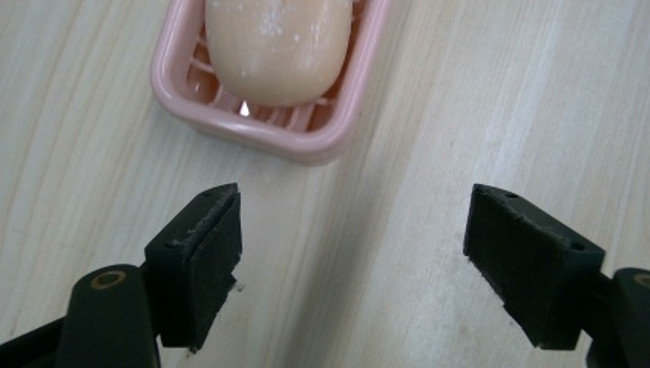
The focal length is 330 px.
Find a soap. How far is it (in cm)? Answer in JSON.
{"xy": [278, 42], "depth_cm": 12.0}
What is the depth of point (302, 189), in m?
0.160
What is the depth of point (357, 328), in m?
0.157
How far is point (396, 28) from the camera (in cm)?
16.3
